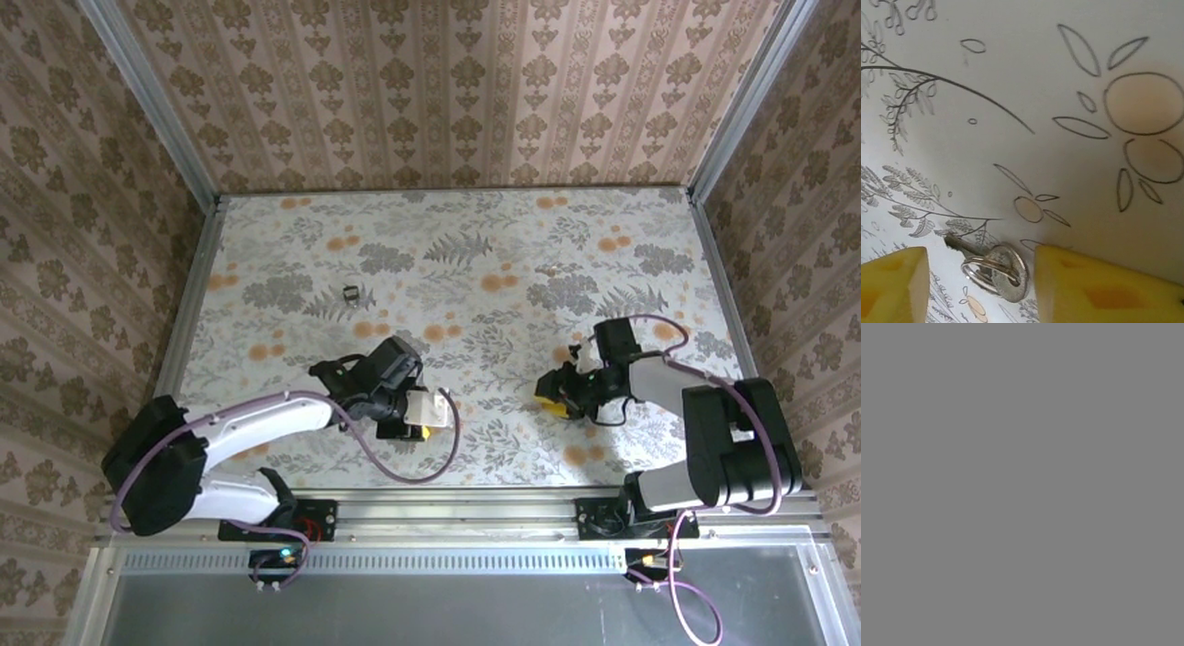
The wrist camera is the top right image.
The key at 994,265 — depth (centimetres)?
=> 11.2 cm.
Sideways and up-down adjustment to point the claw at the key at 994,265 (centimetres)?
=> 0.4 cm to the right; 1.5 cm down.
